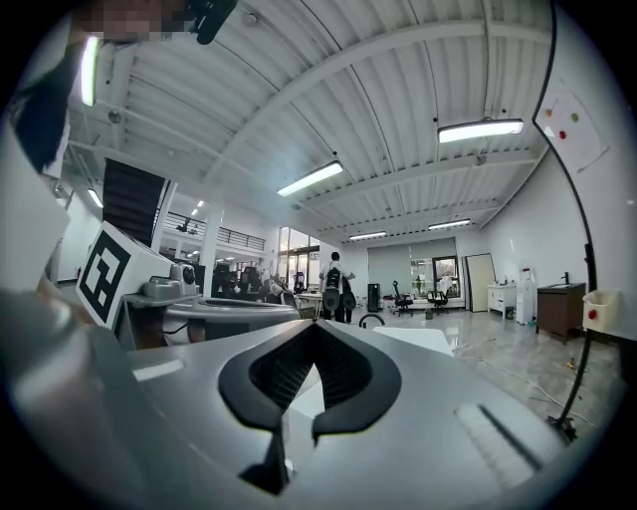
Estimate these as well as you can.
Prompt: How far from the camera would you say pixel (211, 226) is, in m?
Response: approximately 1.85 m

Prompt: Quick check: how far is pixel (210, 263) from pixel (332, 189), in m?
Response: approximately 2.13 m

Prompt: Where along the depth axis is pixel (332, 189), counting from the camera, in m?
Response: approximately 2.28 m

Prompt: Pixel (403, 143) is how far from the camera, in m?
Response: approximately 1.29 m

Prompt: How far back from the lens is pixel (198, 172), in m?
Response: approximately 1.67 m

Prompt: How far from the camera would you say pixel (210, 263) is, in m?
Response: approximately 1.82 m

